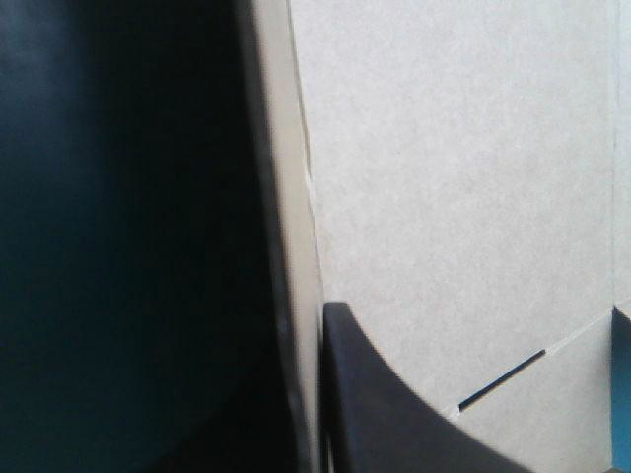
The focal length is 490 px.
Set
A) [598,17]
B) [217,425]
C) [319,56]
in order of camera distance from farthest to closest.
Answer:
[598,17] > [319,56] > [217,425]

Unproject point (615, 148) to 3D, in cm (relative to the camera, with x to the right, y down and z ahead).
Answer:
(14.5, -3.0, 23.4)

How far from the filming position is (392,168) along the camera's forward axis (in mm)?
177

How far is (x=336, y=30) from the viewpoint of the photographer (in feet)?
0.518

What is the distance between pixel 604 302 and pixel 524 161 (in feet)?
0.330

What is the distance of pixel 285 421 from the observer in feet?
0.236

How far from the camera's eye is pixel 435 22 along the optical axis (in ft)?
0.572

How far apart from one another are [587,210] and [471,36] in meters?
0.108

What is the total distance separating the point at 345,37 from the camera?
6.29 inches

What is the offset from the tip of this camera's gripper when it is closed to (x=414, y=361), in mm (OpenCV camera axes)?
(40, 29, 79)

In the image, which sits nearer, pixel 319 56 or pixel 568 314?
pixel 319 56

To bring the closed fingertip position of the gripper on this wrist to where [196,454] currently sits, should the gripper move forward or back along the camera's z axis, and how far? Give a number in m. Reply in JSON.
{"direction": "back", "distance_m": 0.058}

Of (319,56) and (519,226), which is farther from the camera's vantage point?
(519,226)

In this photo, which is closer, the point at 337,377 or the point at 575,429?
the point at 337,377

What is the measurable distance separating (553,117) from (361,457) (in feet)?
0.633

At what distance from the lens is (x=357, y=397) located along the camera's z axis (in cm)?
7.6

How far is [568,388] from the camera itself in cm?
25.1

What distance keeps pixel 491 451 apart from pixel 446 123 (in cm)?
14.2

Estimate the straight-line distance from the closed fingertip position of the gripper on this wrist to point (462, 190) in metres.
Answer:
0.103

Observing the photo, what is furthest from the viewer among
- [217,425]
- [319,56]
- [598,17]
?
[598,17]

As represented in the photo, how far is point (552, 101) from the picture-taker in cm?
20.9

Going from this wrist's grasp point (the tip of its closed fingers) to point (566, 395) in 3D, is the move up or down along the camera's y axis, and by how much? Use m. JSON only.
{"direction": "down", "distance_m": 0.062}

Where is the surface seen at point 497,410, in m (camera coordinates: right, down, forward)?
(0.086, 0.092, 0.228)

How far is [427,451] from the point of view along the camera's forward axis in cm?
6.1

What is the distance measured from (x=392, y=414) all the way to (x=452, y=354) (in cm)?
14.8

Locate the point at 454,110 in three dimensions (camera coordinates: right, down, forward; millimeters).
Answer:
(54, -39, 185)

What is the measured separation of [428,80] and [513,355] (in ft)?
0.439
